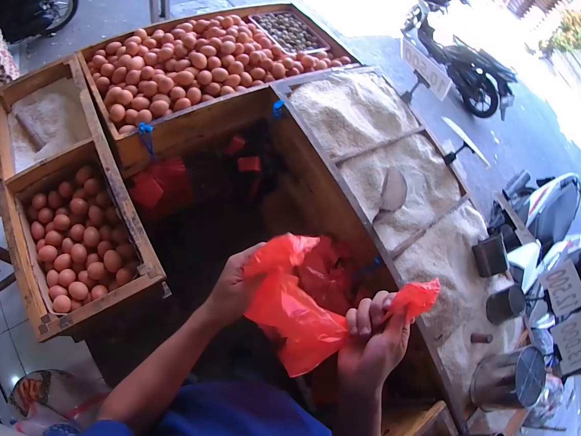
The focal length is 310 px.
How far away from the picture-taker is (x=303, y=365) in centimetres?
47.5

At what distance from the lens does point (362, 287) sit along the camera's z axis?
0.93 metres

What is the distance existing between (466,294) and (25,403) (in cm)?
160.1

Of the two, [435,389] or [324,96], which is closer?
[435,389]

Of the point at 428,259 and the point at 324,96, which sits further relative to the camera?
the point at 324,96

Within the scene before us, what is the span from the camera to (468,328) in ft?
2.59

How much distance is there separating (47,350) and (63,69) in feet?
4.26

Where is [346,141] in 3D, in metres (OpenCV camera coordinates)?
(0.171, -0.229, 0.906)

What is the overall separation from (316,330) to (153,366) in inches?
8.25

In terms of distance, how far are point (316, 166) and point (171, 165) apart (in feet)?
1.45

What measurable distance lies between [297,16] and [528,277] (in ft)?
5.38

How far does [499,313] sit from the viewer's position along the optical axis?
2.763ft

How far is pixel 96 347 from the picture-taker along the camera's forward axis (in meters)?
1.06

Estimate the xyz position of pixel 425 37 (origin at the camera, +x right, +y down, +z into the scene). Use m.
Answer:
(1.559, -1.990, 2.792)

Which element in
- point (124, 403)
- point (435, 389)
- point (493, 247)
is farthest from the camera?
point (493, 247)

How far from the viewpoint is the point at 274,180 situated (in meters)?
1.16

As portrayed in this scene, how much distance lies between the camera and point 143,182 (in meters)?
0.86

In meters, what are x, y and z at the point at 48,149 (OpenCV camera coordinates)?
(-0.733, -0.227, 0.732)

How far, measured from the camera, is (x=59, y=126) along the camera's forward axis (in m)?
0.76

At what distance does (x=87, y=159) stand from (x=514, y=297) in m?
1.29

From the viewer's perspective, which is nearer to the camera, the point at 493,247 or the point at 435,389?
the point at 435,389

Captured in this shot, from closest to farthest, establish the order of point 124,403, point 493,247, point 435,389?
point 124,403, point 435,389, point 493,247

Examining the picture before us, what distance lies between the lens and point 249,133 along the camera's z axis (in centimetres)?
103.9
